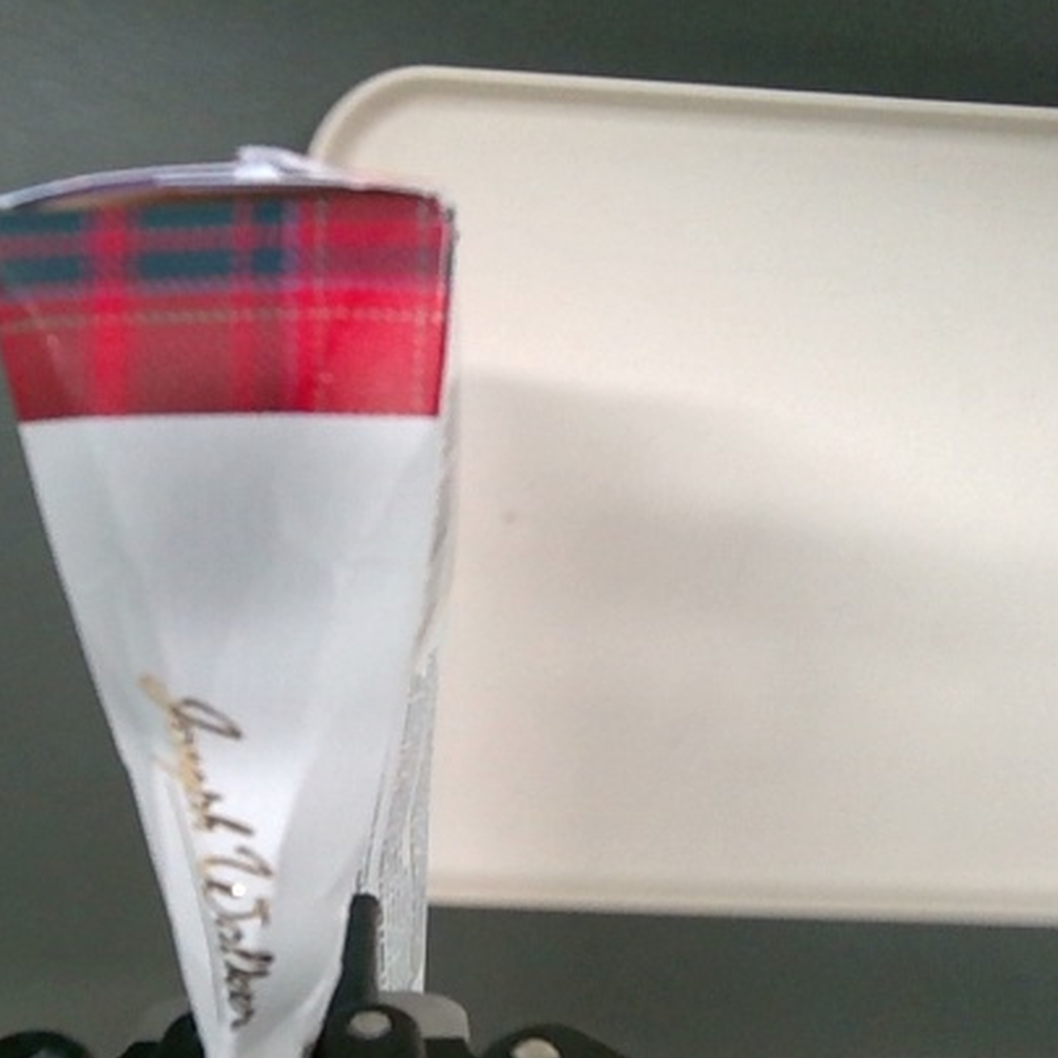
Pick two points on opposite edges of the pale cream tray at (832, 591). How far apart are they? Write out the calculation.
True size ≈ 26.9 cm
Edge pixels: (752, 911), (775, 94)
Size in pixels = √((775 - 752)² + (911 - 94)²) = 817 px
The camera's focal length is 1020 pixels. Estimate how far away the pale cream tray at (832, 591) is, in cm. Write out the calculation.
Distance from the camera = focal length · true size / size in pixels = 1020 · 26.9 / 817 = 33.6 cm
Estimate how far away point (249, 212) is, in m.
0.076
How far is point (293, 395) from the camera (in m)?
0.080
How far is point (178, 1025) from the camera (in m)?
0.119
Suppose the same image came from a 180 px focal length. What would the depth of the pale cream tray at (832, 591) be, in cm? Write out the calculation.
Distance from the camera = focal length · true size / size in pixels = 180 · 26.9 / 817 = 5.9 cm
